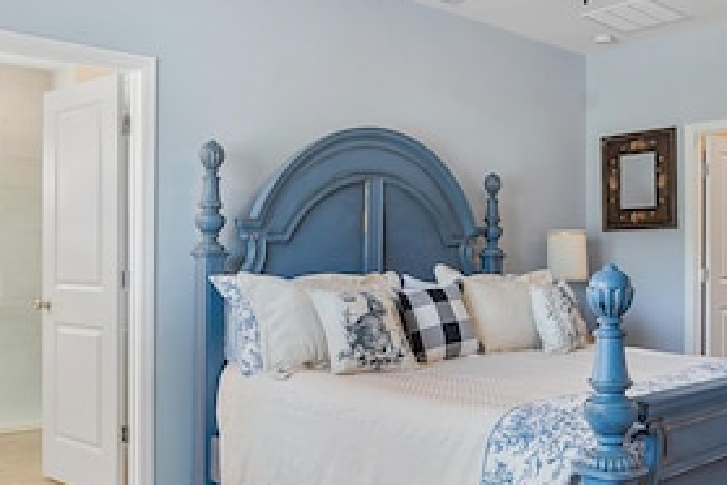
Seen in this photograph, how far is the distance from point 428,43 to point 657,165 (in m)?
1.89

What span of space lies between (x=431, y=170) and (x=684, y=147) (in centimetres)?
193

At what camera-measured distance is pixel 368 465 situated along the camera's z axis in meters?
2.80

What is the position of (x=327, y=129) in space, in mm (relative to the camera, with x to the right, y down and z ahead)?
(-189, -617, 4474)

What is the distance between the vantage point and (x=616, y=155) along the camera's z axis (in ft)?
19.1

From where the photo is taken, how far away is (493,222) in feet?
16.7

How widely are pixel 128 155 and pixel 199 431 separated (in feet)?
4.43

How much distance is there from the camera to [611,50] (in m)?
5.87

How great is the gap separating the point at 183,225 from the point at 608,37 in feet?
10.6

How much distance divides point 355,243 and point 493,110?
1.62 metres

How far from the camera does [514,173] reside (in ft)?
18.0

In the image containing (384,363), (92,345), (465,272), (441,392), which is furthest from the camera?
(465,272)

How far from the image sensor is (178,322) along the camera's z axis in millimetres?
3923

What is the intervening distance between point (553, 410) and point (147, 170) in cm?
231

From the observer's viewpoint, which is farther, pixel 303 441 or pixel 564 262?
pixel 564 262

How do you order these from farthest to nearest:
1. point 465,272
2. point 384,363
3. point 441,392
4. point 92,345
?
point 465,272 → point 92,345 → point 384,363 → point 441,392

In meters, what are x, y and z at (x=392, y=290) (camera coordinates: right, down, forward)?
(0.15, 0.24, 3.83)

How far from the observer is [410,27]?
4912 mm

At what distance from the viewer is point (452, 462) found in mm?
2428

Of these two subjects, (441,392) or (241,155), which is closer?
(441,392)

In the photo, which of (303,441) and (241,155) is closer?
(303,441)

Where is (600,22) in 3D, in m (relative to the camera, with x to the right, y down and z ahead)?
(1.54, -1.41, 5.15)

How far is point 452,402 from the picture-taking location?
2.62 m
